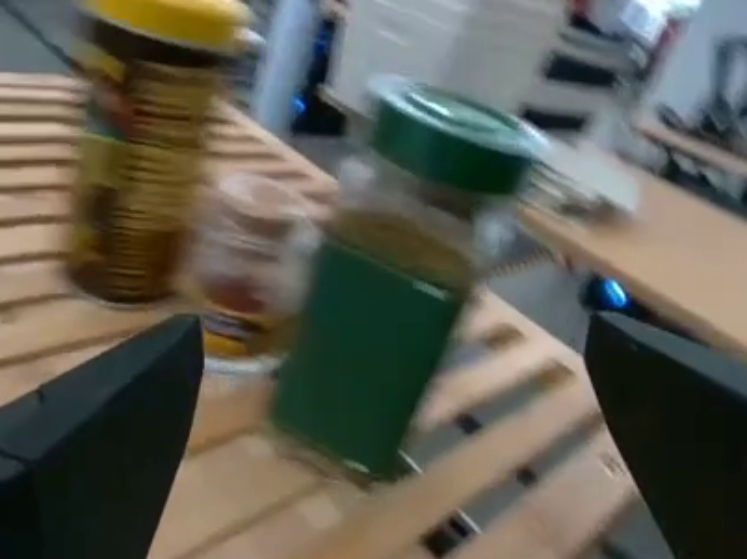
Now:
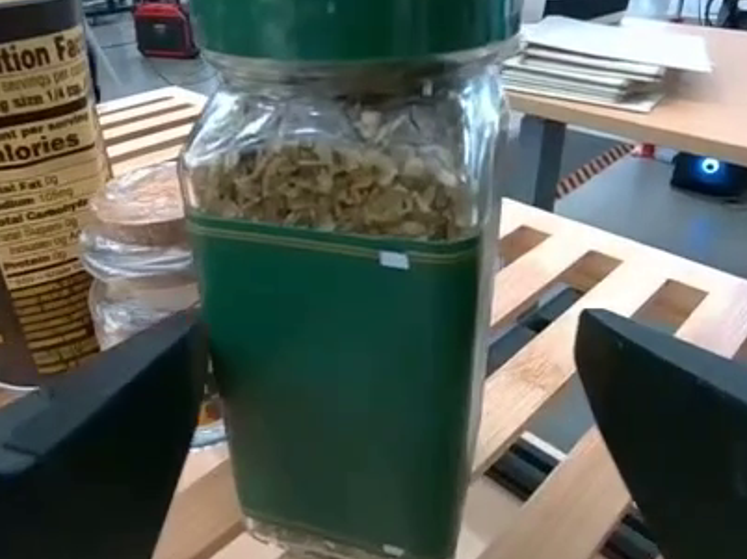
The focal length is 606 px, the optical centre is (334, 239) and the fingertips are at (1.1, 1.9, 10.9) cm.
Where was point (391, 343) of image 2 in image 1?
[402, 333]
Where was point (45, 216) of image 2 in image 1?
[162, 184]
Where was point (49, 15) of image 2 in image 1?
[217, 59]
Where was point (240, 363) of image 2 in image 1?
[313, 323]
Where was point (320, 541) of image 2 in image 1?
[307, 449]
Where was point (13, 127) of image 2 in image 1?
[169, 120]
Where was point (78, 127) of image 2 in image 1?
[200, 131]
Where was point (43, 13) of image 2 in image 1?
[212, 58]
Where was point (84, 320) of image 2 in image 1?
[159, 263]
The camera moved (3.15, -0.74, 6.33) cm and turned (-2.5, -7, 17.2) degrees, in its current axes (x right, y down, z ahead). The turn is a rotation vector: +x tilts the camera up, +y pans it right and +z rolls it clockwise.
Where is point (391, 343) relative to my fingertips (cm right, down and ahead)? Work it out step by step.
In image 1: (402, 333)
Lens distortion: small
Without the rotation = (402, 333) rotated by (2.5, 7, -17.2) degrees = (498, 272)
Shift in x = 498 − 391 = 107 px
Pixels from centre = 498 − 334 = 164 px
Depth = (focal length × move right − pixels from centre × move ahead) ÷ shift = (606 × 3.15 − 164 × 6.33) ÷ 107 = (1908.9 − 1038.12) ÷ 107 = 870.78 ÷ 107 = 8.1 cm
Right of the camera = (x − centre x) × depth ÷ focal length = (391 − 334) × 8.1 ÷ 606 = 0.8 cm
Down from the camera = (y − centre y) × depth ÷ focal length = (343 − 239) × 8.1 ÷ 606 = 1.4 cm
Offset = (right, down, depth) − fingertips = (0.8, 1.4, 8.1) − (1.1, 1.9, 10.9) = (-0.3, -0.5, -2.8) cm
Is that point where the fingertips would close? maybe
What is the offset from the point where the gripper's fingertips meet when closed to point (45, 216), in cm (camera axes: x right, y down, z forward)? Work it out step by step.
In image 1: (162, 184)
Lens distortion: small
Without the rotation = (162, 184) rotated by (2.5, 7, -17.2) degrees = (226, 201)
Shift in x = 226 − 45 = 181 px
Pixels from centre = 226 − 334 = -108 px
Depth = (focal length × move right − pixels from centre × move ahead) ÷ shift = (606 × 3.15 − (-108) × 6.33) ÷ 181 = (1908.9 − (-683.64)) ÷ 181 = 2592.54 ÷ 181 = 14.3 cm
Right of the camera = (x − centre x) × depth ÷ focal length = (45 − 334) × 14.3 ÷ 606 = -6.8 cm
Down from the camera = (y − centre y) × depth ÷ focal length = (216 − 239) × 14.3 ÷ 606 = -0.5 cm
Offset = (right, down, depth) − fingertips = (-6.8, -0.5, 14.3) − (1.1, 1.9, 10.9) = (-7.9, -2.4, 3.4) cm
Is that point where the fingertips would close? no
